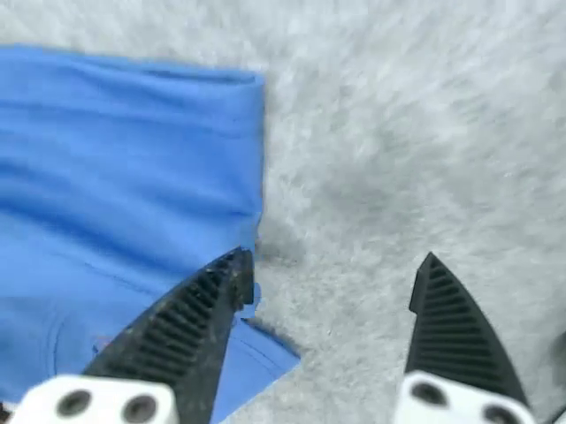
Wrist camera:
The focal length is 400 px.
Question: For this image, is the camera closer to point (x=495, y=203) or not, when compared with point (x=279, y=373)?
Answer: Yes.

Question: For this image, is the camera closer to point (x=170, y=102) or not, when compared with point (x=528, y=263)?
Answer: Yes.

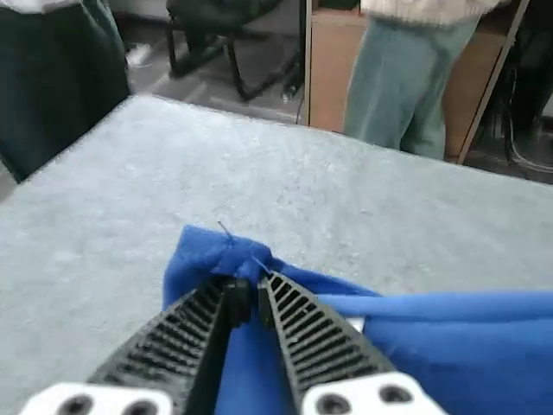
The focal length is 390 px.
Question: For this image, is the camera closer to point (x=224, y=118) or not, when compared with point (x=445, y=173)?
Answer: No.

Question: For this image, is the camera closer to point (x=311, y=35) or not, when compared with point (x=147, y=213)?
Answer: No.

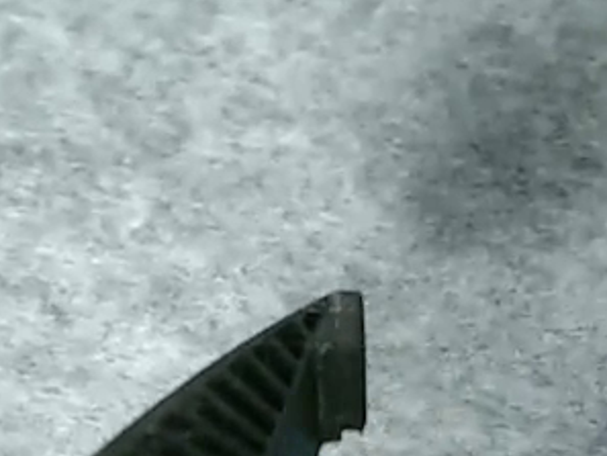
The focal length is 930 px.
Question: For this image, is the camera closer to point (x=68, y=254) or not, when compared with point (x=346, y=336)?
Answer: No.

